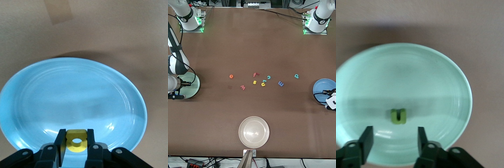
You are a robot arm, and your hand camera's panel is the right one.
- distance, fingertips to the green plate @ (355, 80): 3 inches.
